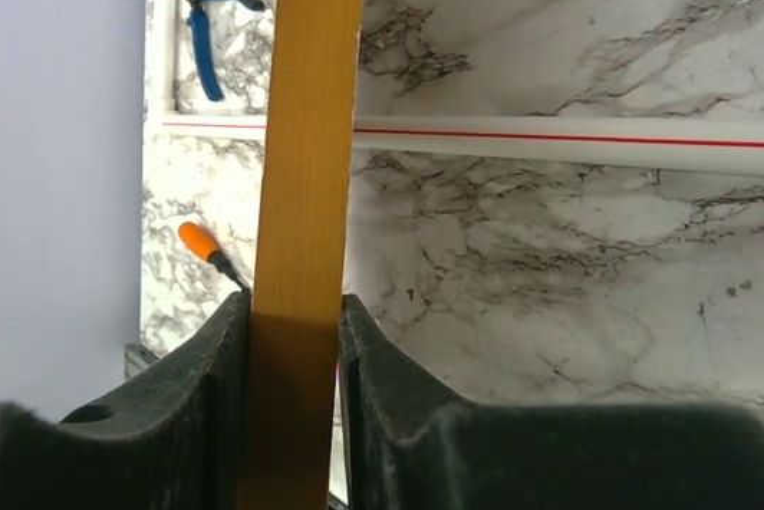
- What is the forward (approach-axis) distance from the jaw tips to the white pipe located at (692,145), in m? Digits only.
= 0.114
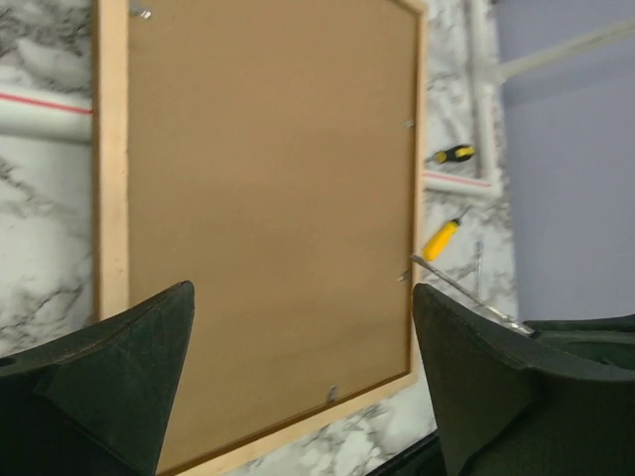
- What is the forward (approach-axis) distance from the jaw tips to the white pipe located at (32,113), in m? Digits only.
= 0.111
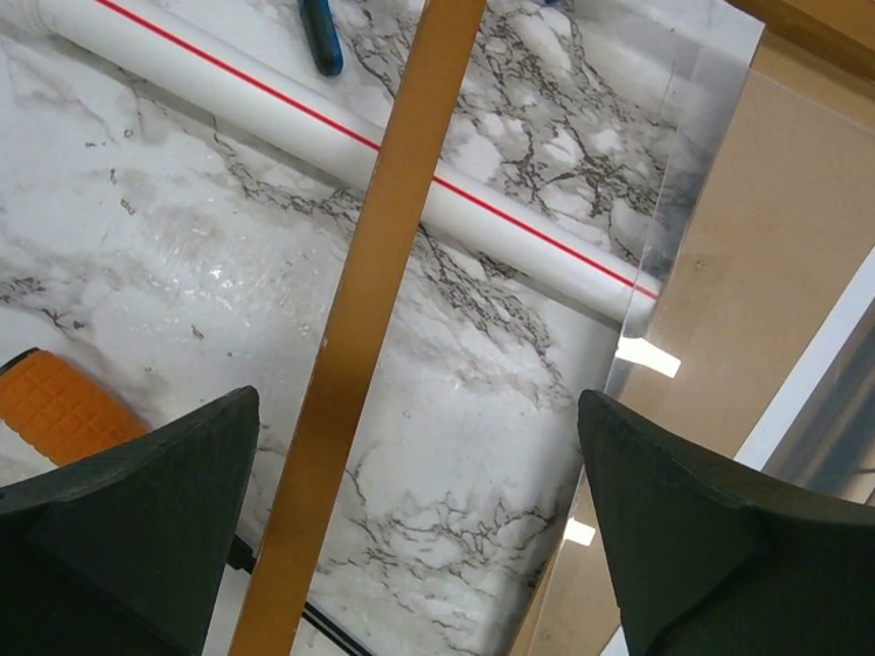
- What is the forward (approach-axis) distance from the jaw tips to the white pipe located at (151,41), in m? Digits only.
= 0.112
